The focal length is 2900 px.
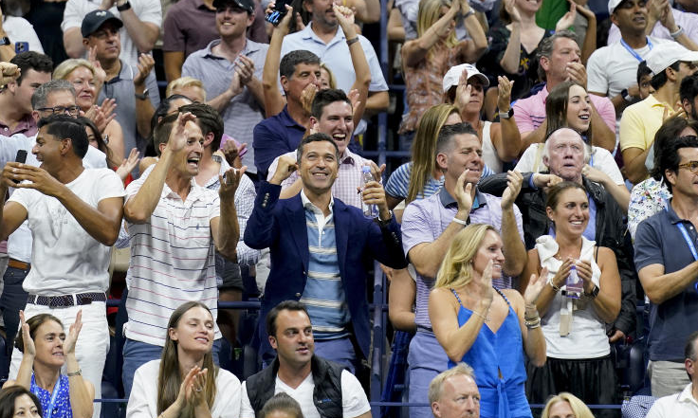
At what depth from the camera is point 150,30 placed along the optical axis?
20.3 metres

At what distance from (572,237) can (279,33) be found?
13.0ft

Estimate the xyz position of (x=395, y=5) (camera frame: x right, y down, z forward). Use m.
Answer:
(0.35, -1.53, 21.75)

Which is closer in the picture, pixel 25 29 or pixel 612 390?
pixel 612 390

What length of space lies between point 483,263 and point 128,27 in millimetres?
7054

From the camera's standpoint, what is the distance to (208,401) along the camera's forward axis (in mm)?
13200

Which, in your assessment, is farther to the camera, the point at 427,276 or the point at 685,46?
the point at 685,46

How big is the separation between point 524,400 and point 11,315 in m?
3.55

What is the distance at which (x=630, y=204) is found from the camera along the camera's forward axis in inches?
608

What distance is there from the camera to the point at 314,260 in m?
14.5

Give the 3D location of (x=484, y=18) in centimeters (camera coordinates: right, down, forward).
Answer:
(98, -139, 2107)

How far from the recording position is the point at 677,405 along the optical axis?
1364 cm

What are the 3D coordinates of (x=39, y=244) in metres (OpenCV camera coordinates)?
(-1.55, 0.18, 14.48)

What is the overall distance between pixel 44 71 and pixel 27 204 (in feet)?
9.42

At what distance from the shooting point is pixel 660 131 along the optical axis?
616 inches

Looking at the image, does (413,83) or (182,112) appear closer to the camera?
(182,112)

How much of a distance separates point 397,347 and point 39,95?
268cm

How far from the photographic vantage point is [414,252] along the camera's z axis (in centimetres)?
1446

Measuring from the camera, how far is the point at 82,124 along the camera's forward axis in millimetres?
14761

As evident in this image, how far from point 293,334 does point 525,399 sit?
1.11 meters

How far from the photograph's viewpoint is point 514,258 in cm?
1455

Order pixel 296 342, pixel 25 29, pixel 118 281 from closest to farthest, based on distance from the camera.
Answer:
pixel 296 342 < pixel 118 281 < pixel 25 29

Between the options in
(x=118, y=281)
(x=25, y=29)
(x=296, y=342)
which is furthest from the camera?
(x=25, y=29)
